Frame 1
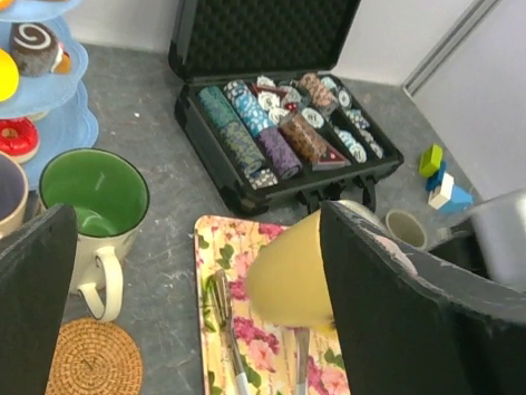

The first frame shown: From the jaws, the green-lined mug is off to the left as seen in the photo.
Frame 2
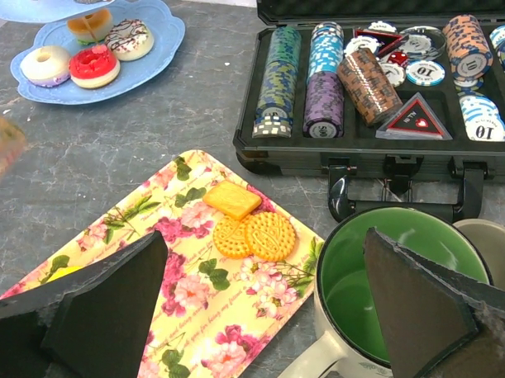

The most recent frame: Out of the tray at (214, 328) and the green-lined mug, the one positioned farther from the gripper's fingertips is the tray.
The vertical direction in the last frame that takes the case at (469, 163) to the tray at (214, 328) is down.
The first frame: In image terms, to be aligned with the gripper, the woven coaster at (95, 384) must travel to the right.
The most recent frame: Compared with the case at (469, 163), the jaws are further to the left in the image.
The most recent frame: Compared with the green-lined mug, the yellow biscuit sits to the left in the photo.
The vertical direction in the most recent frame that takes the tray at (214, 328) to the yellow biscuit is up.
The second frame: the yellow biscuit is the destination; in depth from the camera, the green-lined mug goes farther
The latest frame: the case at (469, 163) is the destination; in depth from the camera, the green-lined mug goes farther
